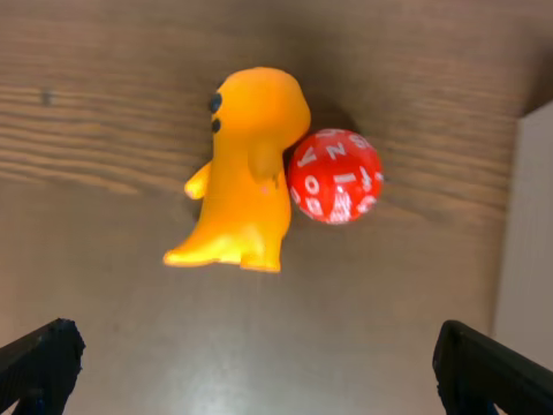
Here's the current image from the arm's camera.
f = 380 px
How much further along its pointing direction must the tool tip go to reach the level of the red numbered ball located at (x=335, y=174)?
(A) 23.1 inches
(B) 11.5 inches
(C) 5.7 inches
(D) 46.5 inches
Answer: (C) 5.7 inches
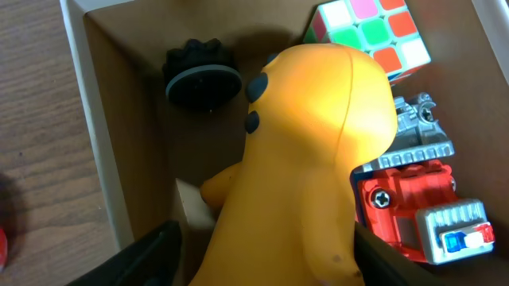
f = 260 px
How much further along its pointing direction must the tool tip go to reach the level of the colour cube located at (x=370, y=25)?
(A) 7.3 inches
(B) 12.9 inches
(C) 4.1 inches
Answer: (C) 4.1 inches
